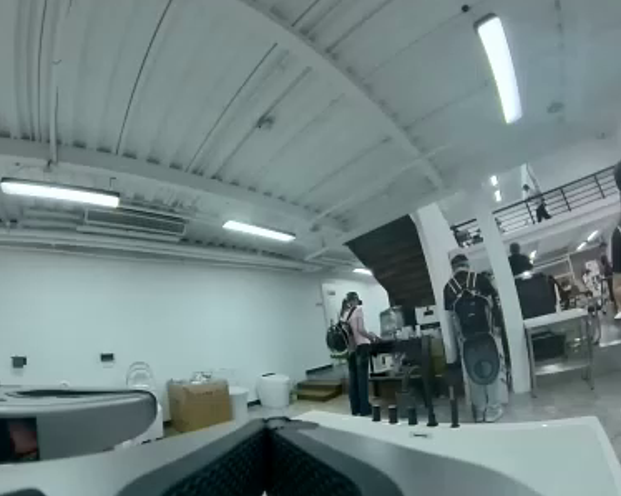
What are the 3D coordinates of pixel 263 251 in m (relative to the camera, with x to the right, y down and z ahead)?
(-0.908, 0.052, 4.817)

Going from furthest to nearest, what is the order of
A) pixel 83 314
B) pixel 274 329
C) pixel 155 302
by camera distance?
pixel 274 329 → pixel 155 302 → pixel 83 314

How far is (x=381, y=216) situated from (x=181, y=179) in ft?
9.292

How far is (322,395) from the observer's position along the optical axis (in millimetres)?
3543

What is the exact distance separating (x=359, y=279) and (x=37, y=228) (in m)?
6.745

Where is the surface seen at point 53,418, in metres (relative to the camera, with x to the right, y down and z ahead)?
(-0.125, 0.080, 0.065)

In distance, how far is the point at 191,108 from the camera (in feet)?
5.874

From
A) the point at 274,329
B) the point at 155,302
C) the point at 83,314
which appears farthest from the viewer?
the point at 274,329

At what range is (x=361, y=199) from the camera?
377.5 centimetres

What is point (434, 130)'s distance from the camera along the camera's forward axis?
8.478 feet

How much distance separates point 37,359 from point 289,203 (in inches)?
152.06

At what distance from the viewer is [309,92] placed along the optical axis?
6.367ft

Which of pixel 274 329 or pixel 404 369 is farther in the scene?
pixel 274 329

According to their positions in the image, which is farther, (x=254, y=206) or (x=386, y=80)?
(x=254, y=206)

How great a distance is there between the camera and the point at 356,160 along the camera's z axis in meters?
2.892

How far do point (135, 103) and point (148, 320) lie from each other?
2.708m

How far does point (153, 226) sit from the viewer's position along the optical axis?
9.018 feet

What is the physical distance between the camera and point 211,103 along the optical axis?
181.6 centimetres

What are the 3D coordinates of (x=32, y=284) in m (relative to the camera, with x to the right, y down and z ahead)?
(-3.428, 0.294, 1.967)

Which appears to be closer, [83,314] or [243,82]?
[243,82]

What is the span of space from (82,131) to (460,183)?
4.195 metres

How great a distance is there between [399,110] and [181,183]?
2.193m

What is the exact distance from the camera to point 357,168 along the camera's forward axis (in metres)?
3.050
